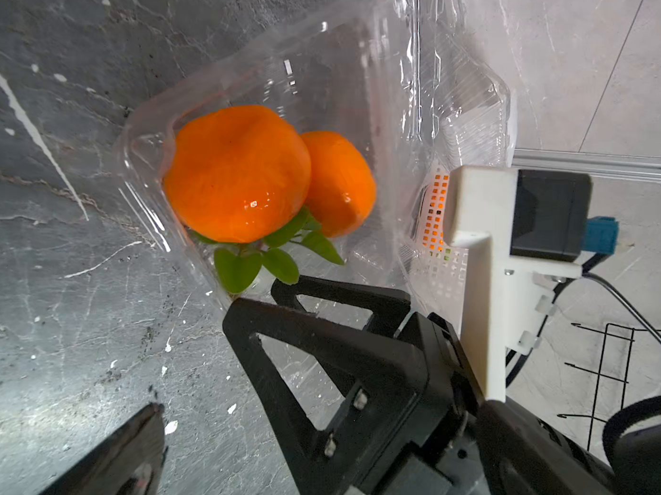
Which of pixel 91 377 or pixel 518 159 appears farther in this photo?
pixel 518 159

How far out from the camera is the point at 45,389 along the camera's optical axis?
0.13m

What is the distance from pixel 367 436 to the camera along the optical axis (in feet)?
0.37

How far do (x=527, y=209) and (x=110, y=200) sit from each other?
17.8 centimetres

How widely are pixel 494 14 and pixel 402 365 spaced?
0.54 metres

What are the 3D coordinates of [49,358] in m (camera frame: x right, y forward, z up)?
(-0.117, 0.130, -0.043)

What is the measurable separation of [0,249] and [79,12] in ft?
0.28

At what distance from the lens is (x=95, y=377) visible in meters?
0.15

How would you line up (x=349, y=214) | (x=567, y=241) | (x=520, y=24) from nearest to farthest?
(x=567, y=241)
(x=349, y=214)
(x=520, y=24)

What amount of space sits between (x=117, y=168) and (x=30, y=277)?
5.2 cm

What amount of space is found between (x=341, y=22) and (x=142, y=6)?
0.17 m

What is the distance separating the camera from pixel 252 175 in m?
0.13

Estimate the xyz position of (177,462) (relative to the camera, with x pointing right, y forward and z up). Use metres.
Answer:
(-0.096, 0.200, -0.127)

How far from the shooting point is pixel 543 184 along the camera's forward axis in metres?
0.13

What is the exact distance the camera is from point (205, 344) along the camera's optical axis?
7.91 inches

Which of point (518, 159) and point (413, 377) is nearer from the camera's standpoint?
point (413, 377)

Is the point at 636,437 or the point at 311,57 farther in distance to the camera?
the point at 311,57

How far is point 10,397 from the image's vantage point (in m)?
0.12

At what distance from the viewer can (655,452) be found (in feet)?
0.36

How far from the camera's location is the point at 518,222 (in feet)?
0.44

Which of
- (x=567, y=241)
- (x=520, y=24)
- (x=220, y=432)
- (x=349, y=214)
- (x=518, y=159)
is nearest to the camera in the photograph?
(x=567, y=241)

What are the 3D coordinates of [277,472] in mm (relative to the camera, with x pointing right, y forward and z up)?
(-52, 311, -206)

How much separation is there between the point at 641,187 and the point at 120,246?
90.3 cm
